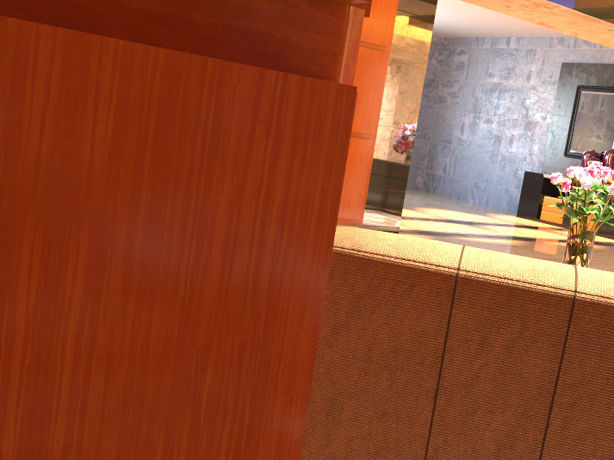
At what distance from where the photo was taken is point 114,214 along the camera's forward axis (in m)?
0.39

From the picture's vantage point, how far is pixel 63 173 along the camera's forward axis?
371mm

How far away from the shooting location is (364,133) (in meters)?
6.96

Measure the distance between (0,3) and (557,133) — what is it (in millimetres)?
14918

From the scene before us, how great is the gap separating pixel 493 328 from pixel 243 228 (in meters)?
0.62

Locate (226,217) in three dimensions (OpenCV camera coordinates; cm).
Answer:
(-4, -1, 43)

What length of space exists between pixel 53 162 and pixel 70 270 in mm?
55

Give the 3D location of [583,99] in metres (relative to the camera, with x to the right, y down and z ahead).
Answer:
(5.07, -2.39, 13.89)

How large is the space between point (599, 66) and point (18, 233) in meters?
14.7

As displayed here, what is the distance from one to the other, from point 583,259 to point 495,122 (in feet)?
41.8

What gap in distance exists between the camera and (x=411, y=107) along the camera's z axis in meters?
7.26

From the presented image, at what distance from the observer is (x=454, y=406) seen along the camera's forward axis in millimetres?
1010

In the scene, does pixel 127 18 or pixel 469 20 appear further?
pixel 469 20

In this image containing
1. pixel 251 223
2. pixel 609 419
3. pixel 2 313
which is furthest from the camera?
pixel 609 419

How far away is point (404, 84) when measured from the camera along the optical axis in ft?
23.5

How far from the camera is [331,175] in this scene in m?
0.46

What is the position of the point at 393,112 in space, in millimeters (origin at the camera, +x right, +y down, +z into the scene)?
(819, -1107, 7158)

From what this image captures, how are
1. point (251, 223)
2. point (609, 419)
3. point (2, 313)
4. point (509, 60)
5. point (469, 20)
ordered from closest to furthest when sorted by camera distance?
point (2, 313) → point (251, 223) → point (609, 419) → point (469, 20) → point (509, 60)

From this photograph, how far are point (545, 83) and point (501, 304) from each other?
14.7 metres

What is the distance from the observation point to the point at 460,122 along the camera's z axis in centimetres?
1648

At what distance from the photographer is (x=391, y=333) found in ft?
3.31

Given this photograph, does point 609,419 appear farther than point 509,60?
No

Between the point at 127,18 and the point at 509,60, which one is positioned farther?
the point at 509,60
